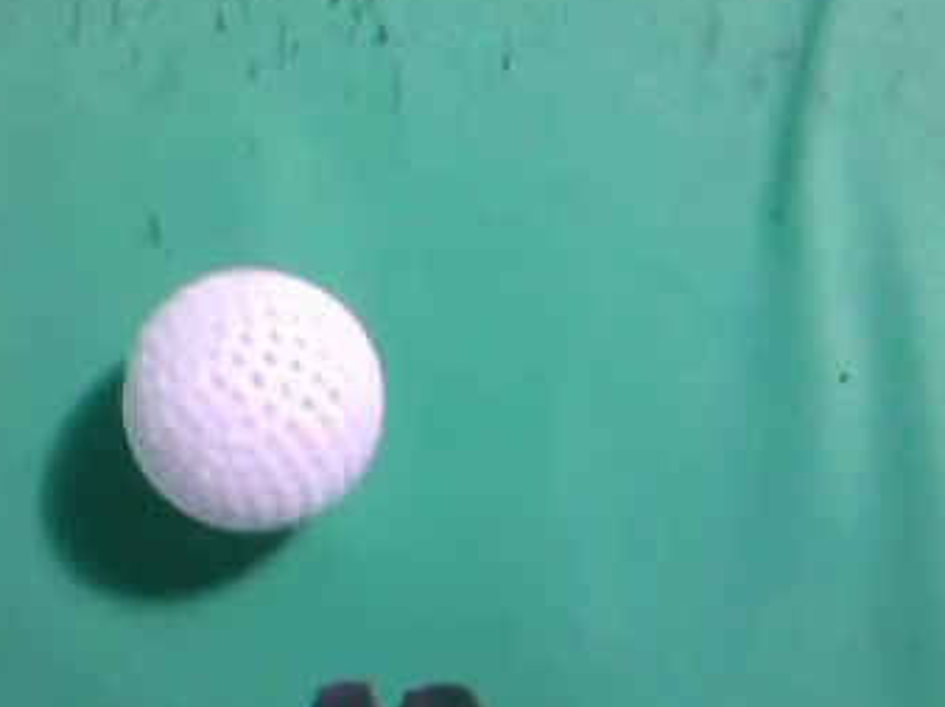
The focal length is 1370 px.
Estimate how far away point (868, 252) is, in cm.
23.9
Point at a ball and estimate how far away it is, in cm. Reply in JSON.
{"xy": [255, 395], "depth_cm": 19.7}
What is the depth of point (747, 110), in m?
0.239
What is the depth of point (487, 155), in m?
0.239
